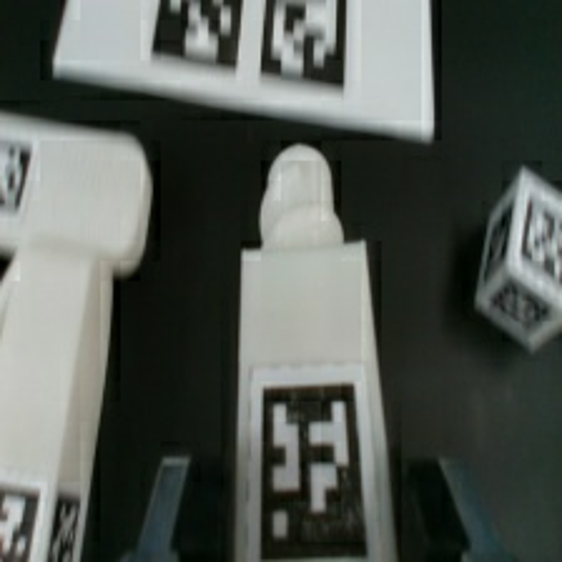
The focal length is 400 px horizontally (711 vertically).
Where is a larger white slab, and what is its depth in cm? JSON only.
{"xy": [365, 66], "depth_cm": 22.4}
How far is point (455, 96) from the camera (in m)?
0.223
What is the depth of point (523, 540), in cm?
17.7
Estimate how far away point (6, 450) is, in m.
0.145
